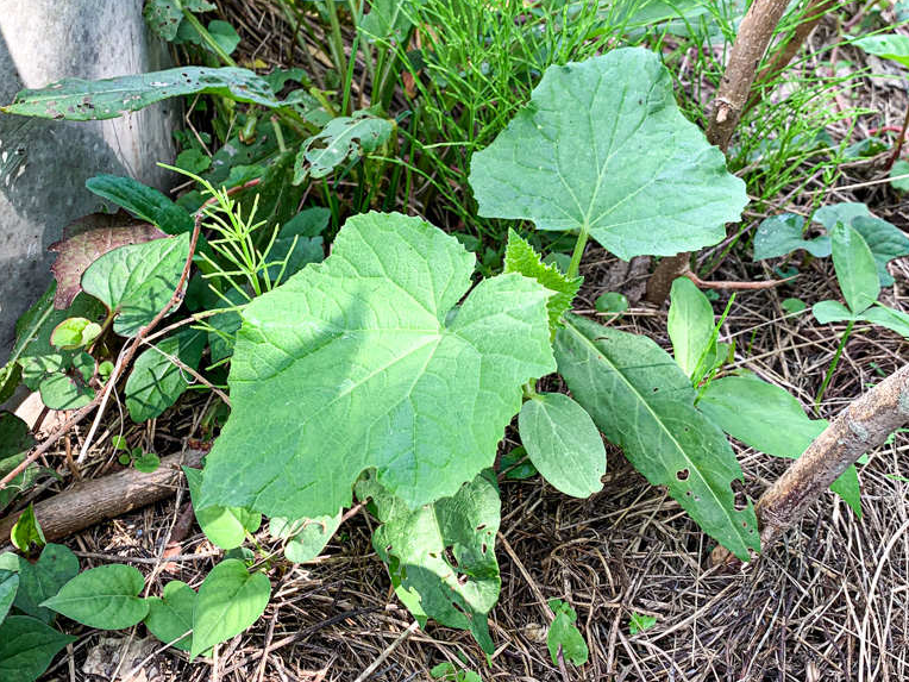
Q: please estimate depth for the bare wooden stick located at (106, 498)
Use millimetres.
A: 621 millimetres
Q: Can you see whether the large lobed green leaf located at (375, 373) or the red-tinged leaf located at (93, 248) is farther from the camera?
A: The red-tinged leaf
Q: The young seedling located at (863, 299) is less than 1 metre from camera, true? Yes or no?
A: Yes
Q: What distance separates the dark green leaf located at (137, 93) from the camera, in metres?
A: 0.607 metres
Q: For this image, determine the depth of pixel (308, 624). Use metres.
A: 0.592 metres
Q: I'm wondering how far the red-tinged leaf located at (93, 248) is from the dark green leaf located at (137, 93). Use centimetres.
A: 9.3 centimetres
